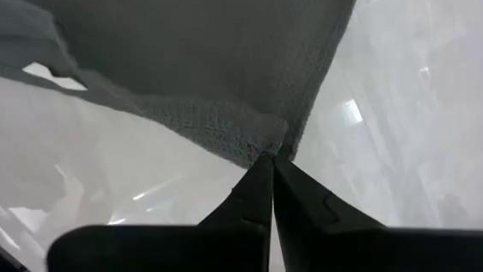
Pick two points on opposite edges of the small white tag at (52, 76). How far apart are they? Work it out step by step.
Actual size ≈ 5.7 cm
Opposite edges: (27, 66), (86, 90)
Size in the image = sqrt((86 - 27)^2 + (90 - 66)^2) = 64 px
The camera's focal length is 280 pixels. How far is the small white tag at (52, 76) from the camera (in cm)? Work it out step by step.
Depth = focal length * actual size / size in the image = 280 * 5.7 / 64 = 24.9 cm
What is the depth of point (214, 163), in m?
0.299
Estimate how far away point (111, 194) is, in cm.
32.7
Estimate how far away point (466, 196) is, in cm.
29.9
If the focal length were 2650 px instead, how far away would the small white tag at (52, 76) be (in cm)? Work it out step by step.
Depth = focal length * actual size / size in the image = 2650 * 5.7 / 64 = 236.0 cm
